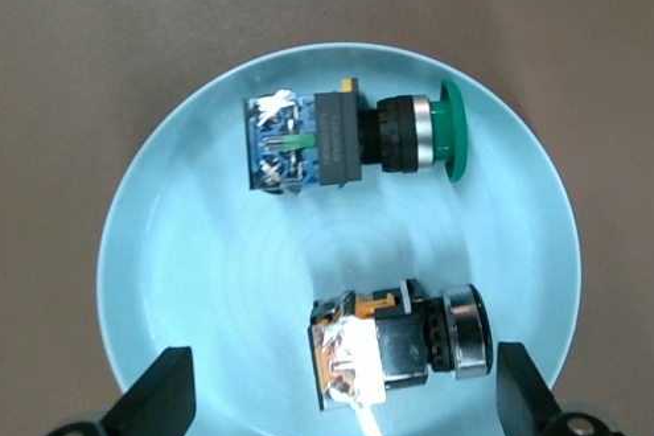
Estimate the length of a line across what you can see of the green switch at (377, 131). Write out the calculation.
Physical span: about 7.6 cm
Edge pixels: (248, 140), (467, 125)
Span in the image = sqrt((467 - 248)^2 + (140 - 125)^2) = 220 px
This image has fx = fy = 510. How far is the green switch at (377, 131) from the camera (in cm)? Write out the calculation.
Depth = focal length * physical span / span in the image = 510 * 7.6 / 220 = 17.6 cm
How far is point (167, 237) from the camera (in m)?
0.20
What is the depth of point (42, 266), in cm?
20.0
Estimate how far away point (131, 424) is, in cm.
11.4
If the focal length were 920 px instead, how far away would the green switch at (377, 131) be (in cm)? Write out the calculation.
Depth = focal length * physical span / span in the image = 920 * 7.6 / 220 = 31.8 cm
